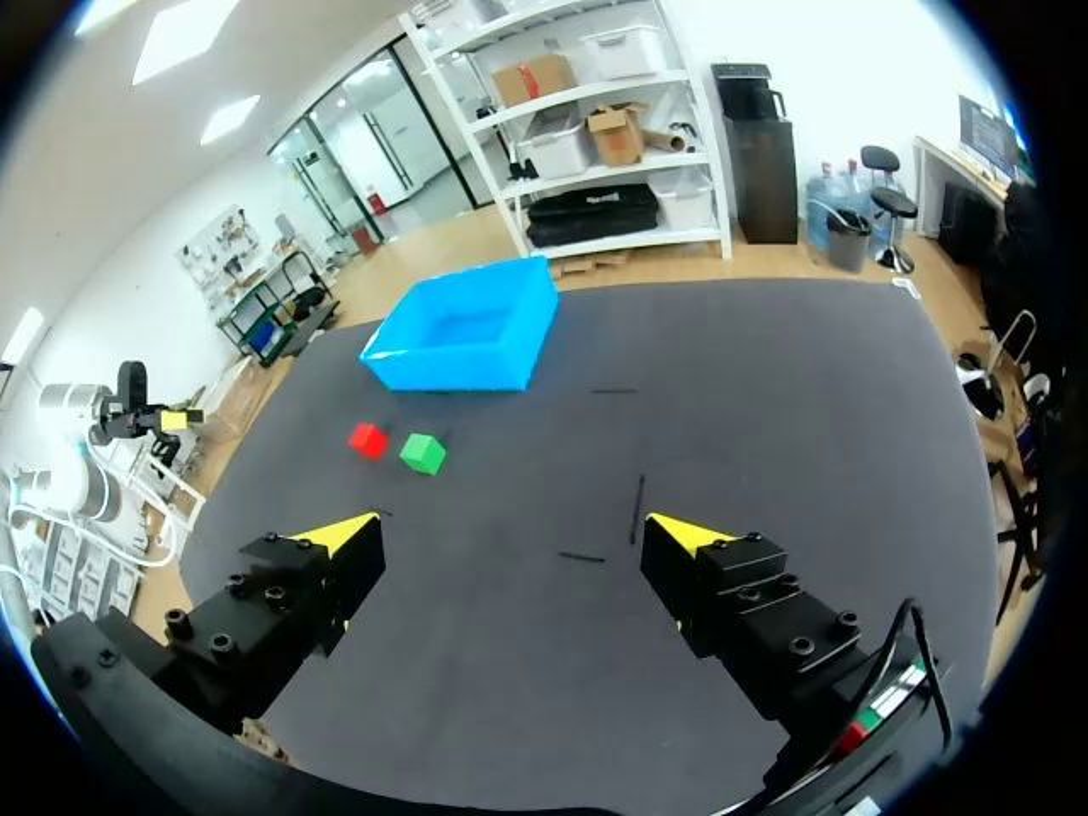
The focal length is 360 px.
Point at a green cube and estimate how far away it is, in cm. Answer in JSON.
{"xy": [425, 454], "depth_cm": 34.9}
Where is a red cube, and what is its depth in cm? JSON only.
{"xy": [368, 441], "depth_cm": 39.8}
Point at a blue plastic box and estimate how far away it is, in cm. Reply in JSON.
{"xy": [466, 330], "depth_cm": 51.2}
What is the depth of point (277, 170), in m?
3.204
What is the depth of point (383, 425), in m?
0.446
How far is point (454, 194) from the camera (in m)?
3.411
